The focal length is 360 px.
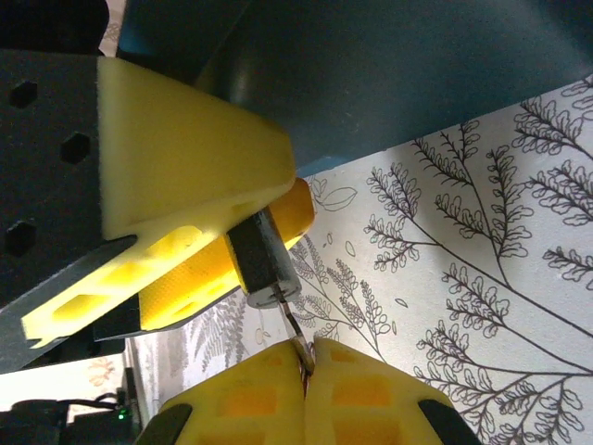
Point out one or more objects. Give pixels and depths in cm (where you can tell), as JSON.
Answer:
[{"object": "dark grey padlock", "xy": [258, 256], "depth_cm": 7.9}, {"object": "thin key", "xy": [294, 327]}]

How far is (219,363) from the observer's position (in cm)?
22.7

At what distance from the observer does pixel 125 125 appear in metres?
0.062

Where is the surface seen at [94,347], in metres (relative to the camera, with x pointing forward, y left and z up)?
(0.112, 0.064, -0.039)

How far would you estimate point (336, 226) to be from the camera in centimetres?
13.8

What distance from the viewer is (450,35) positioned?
6.5 centimetres

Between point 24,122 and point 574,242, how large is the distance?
4.18 inches

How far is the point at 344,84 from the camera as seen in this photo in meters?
0.081

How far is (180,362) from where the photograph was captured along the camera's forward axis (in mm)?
303

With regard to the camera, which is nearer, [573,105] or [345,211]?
[573,105]

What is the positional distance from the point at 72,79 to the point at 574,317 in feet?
0.342

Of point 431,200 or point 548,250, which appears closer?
point 548,250

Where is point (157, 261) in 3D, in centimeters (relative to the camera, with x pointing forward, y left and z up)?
(7.3, 2.9, -0.8)

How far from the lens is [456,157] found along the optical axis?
9.6 centimetres

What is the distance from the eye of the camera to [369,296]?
4.67 inches

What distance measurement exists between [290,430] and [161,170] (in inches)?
1.86

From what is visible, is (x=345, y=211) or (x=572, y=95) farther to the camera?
(x=345, y=211)

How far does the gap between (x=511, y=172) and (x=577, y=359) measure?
4.0cm
